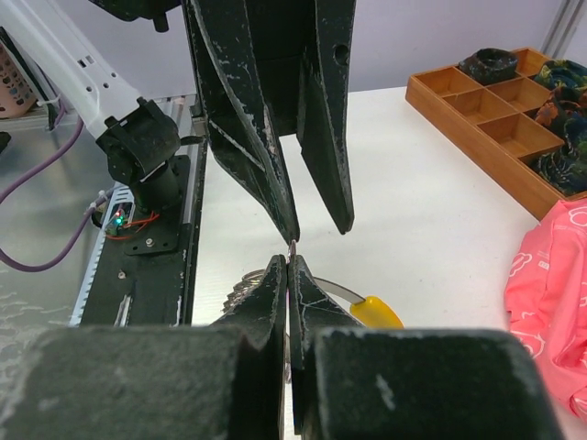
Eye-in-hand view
Check if the spot at pixel (385, 119) is closer to camera than the spot at pixel (225, 59). Write 1 for yes and 0 for no. 0
What is the distance between the spot at pixel (551, 195) and the spot at pixel (385, 119), measured point to point, in cm? A rough figure will do. 29
The spot at pixel (41, 74): more than 35 cm from the lens or not? Write 1 for yes and 0 for no. 1
Tell me if the spot at pixel (370, 135) is beyond 50 cm from the camera. Write 1 for yes and 0 for no. 1
Report the depth value at the spot at pixel (551, 195). Give it in cm. A rough figure will do. 43
